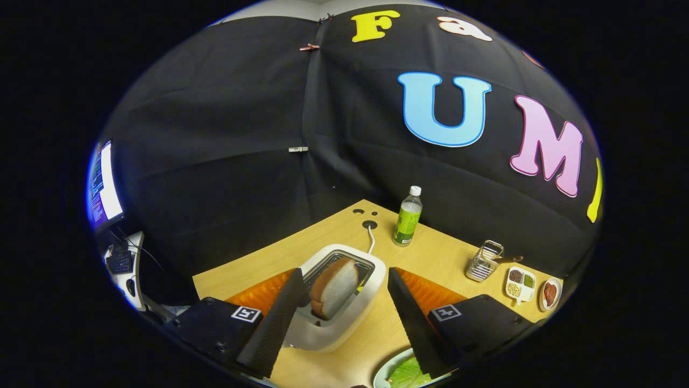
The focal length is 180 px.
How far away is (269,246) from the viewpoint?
49.0 centimetres

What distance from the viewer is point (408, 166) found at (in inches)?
25.51

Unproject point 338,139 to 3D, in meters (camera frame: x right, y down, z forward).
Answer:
(-0.057, -0.344, 0.819)

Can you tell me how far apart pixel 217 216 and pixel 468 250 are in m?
1.004

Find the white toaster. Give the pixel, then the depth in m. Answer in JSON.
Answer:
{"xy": [336, 328], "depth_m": 0.155}

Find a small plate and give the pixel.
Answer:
(550,293)

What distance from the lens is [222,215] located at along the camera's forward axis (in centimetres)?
62.9

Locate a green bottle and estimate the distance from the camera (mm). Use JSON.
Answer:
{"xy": [407, 216], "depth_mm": 481}

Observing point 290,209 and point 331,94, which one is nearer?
point 331,94

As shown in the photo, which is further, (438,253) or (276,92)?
(276,92)

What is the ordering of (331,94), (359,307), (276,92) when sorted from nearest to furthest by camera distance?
(359,307)
(276,92)
(331,94)

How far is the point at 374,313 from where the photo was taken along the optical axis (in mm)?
304

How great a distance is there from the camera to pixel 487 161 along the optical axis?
0.439 m

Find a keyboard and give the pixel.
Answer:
[119,262]

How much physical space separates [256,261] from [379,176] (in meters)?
0.604

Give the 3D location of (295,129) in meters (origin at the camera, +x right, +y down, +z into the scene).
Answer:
(-0.261, -0.391, 0.753)

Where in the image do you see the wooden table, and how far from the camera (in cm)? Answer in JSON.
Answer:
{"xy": [430, 253], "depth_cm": 49.0}

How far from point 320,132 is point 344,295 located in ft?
2.695

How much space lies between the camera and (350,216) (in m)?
0.686

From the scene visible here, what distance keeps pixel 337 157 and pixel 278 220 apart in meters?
0.474

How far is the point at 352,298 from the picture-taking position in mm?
201

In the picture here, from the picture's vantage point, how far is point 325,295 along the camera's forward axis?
16.4 cm

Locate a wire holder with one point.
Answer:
[484, 261]
